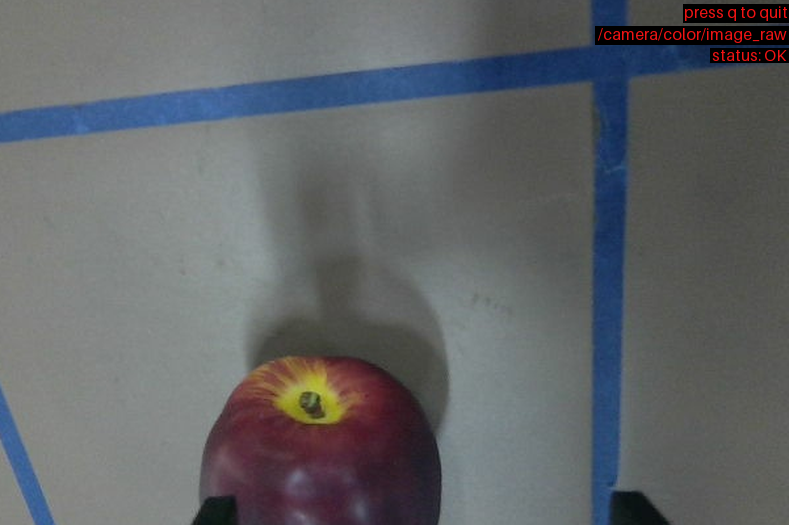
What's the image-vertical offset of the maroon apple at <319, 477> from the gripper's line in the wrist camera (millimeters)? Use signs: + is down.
-2

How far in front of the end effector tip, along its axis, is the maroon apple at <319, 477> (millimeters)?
14

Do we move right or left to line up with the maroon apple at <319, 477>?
left

